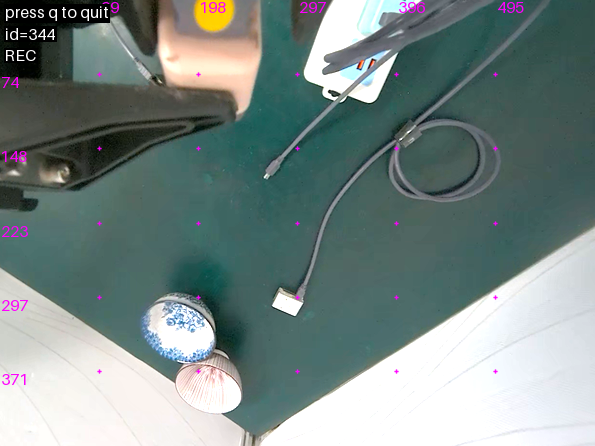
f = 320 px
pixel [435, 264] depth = 478 mm.
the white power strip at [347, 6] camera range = 307 mm.
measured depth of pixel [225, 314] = 529 mm.
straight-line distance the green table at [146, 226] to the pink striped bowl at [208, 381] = 284 mm.
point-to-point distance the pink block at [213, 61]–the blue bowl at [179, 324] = 511 mm.
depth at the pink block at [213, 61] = 80 mm.
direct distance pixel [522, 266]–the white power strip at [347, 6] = 377 mm.
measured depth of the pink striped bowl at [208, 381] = 559 mm.
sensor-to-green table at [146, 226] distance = 452 mm.
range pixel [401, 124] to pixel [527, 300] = 274 mm.
